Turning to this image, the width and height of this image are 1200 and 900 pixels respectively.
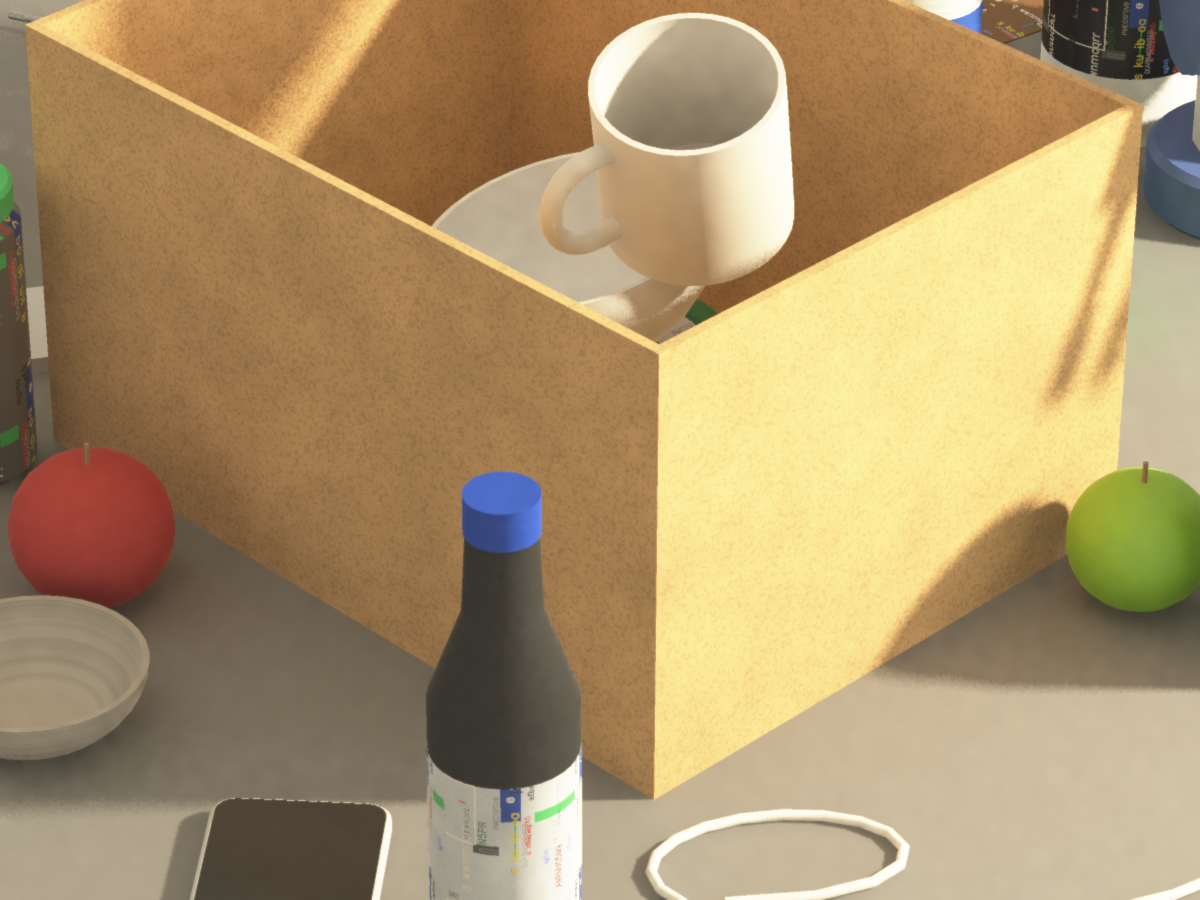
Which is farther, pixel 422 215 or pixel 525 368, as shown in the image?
pixel 422 215

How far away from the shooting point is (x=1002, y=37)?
254.6 cm

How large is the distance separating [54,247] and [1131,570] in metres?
0.515

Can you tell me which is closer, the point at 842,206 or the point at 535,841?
the point at 535,841

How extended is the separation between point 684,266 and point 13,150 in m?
0.538

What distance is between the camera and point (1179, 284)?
7.807ft

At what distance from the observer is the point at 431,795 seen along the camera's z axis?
1.851 metres

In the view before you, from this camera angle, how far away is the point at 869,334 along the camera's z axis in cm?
199.4

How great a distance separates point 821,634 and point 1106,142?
247mm

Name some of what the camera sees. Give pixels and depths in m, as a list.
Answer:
- bottle (503,717): 1.811 m

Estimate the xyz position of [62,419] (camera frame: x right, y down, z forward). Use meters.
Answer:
(-0.253, -0.014, 2.241)

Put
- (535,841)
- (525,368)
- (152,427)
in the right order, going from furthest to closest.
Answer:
(152,427)
(525,368)
(535,841)

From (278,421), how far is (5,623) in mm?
150

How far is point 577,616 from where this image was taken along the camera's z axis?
6.572ft

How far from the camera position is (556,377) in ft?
6.399

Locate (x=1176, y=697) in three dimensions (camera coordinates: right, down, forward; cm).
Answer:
(25.2, 10.8, 207.8)

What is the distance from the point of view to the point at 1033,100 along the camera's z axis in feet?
6.940

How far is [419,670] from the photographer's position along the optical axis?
2.093m
